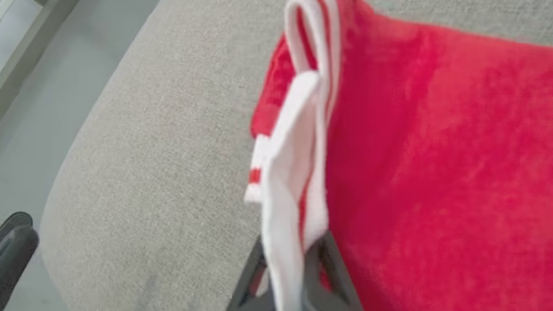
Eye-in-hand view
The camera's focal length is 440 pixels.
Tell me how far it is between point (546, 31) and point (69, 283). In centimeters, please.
35 centimeters
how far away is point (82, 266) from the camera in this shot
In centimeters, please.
34 centimeters
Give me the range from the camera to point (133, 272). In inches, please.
11 inches
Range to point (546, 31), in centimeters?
17 centimeters
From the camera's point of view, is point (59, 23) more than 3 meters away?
no
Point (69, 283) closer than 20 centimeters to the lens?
no
